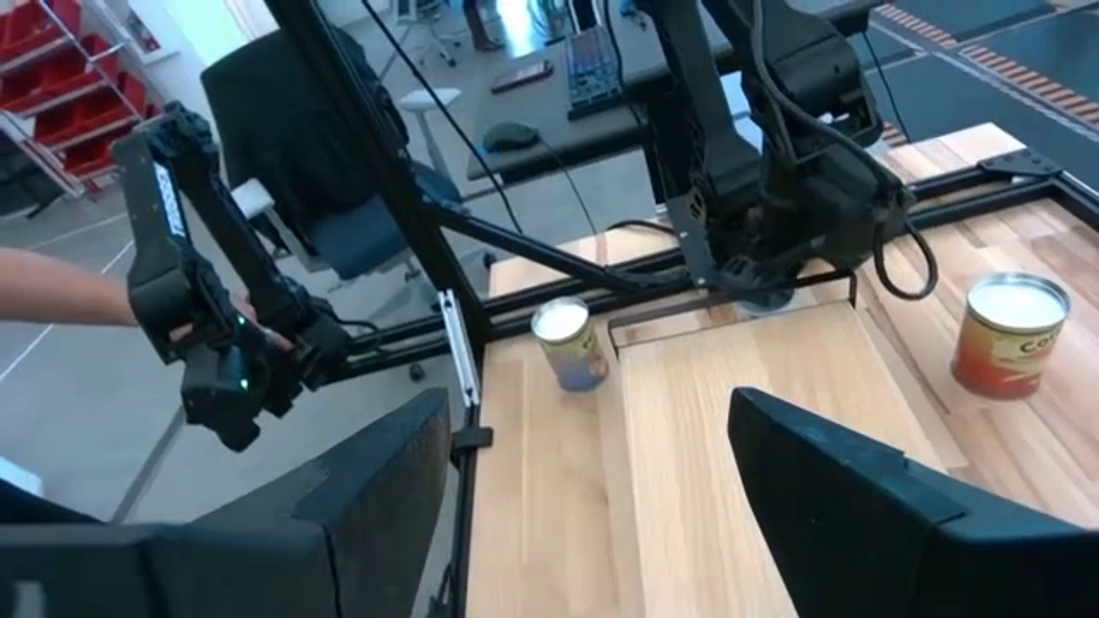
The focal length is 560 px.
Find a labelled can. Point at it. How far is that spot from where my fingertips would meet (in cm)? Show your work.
Where the fingertips would meet: at (600, 407), depth ≈ 10.9 cm
Labelled can: at (1017, 302), depth ≈ 46.9 cm
Ahead = object depth - fingertip depth = 46.9 - 10.9 = 36.0 cm
Right of the fingertips ≈ 39.0 cm
Down from the fingertips ≈ -2.7 cm
Distance = √(ahead² + right² + down²) = √(36.0² + 39.0² + (-2.7)²) = 53.1 cm
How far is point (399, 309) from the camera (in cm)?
228.4
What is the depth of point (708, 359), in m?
0.467
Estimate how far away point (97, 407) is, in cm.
265.9
